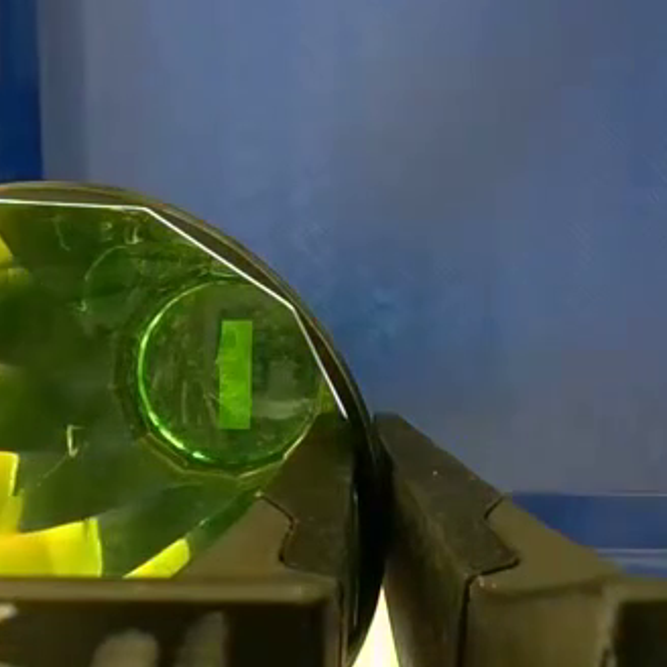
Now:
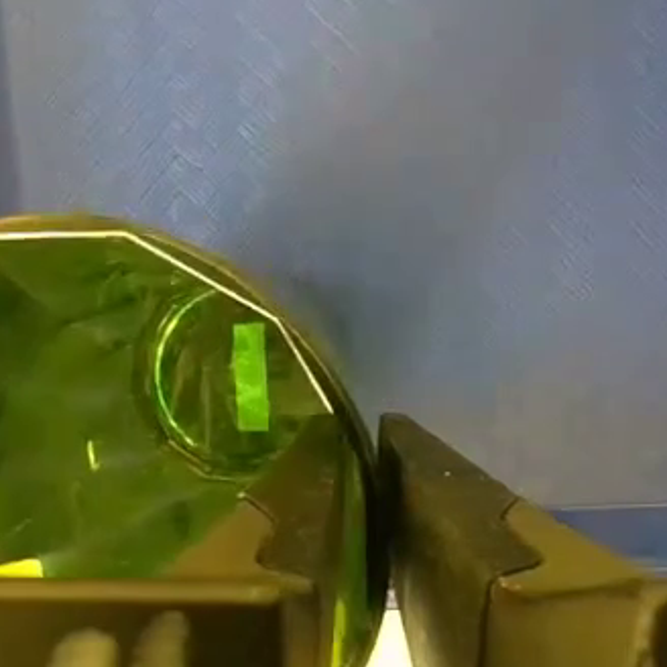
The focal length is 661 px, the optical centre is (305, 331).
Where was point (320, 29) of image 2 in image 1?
[355, 42]
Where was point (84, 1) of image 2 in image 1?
[148, 13]
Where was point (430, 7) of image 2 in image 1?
[455, 24]
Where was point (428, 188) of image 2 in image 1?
[448, 186]
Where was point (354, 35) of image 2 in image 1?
[386, 48]
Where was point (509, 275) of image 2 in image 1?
[521, 269]
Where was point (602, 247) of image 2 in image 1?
[610, 246]
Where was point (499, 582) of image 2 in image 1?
on the gripper
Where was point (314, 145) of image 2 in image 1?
[346, 145]
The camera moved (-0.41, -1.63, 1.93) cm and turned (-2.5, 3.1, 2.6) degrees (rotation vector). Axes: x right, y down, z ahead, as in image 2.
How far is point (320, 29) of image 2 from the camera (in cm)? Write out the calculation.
In image 1: (355, 42)
Lens distortion: small
Corrected for the turn = (355, 42) rotated by (2.5, -3.1, -2.6) degrees = (306, 6)
Parallax in y = 6 − 29 = -23 px
Pixels from centre = 6 − 331 = -325 px
Depth = (focal length × move down − pixels from centre × move ahead) / parallax = (661 × (-1.63) − (-325) × 1.93) / (-23) = (-1077.43 − (-627.25)) / (-23) = -450.18 / (-23) = 19.6 cm
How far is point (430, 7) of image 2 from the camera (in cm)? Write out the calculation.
In image 1: (455, 24)
Lens distortion: small
Corrected for the turn = (455, 24) rotated by (2.5, -3.1, -2.6) degrees = (406, -14)
Parallax in x = 406 − 430 = -24 px
Pixels from centre = 406 − 305 = 101 px
Depth = (focal length × move right − pixels from centre × move ahead) / parallax = (661 × (-0.41) − 101 × 1.93) / (-24) = (-271.01 − 194.93) / (-24) = -465.94 / (-24) = 19.4 cm
